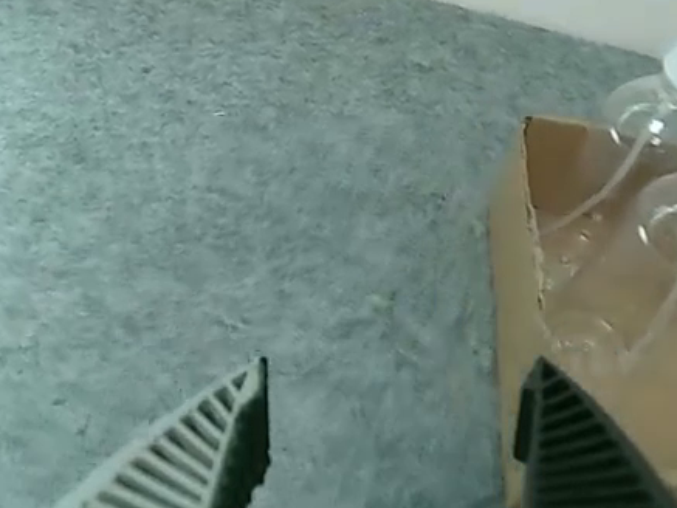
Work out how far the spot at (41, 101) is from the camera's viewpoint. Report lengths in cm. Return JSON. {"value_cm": 30.2}
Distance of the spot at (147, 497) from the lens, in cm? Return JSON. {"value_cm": 9.2}
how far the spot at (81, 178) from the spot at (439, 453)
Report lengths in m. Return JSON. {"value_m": 0.172}
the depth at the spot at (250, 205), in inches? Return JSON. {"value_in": 11.1}
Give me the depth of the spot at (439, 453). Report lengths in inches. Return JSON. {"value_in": 9.2}
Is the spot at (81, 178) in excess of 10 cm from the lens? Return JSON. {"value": true}
